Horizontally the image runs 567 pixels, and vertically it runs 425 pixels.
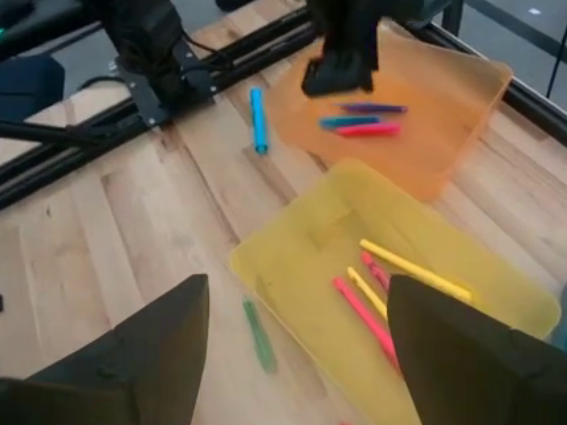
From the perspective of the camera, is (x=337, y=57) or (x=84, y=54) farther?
(x=84, y=54)

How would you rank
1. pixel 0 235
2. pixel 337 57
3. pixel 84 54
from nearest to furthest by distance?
pixel 337 57
pixel 0 235
pixel 84 54

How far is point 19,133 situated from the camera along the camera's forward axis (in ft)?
1.883

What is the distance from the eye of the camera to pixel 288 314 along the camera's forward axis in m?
0.472

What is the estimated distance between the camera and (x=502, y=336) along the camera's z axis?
0.074 meters

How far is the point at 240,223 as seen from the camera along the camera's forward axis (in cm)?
54.8

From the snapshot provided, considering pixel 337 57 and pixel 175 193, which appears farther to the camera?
pixel 175 193

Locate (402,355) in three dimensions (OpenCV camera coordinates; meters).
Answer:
(0.027, 0.032, 0.097)

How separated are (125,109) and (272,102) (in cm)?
24.6

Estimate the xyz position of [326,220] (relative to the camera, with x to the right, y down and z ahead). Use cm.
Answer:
(5.2, 1.0, 52.5)

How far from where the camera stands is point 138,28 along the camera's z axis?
0.543 meters

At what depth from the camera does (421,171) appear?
1.770 ft

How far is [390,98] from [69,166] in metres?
0.494

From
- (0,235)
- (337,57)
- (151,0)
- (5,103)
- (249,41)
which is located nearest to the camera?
(337,57)

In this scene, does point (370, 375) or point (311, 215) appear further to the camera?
point (311, 215)

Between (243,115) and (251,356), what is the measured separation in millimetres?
361

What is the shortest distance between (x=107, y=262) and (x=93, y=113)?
31.2 cm

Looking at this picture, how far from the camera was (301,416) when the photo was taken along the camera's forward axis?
0.414 m

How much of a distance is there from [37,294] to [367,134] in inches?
19.21

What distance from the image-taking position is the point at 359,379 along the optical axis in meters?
0.423

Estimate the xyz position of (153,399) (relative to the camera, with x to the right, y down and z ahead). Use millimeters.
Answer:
(-20, 28, 64)

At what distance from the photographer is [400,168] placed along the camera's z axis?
0.548m

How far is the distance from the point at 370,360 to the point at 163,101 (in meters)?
0.483
